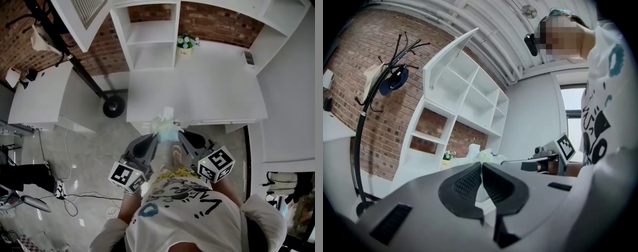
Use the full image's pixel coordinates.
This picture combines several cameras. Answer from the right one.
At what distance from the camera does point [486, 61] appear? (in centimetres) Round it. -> 126 centimetres
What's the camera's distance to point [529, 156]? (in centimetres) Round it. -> 96 centimetres
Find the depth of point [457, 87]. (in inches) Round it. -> 29 inches
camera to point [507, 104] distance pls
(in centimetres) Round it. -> 118 centimetres
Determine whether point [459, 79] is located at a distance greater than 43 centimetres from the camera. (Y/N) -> Y
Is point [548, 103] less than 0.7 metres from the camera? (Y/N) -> N
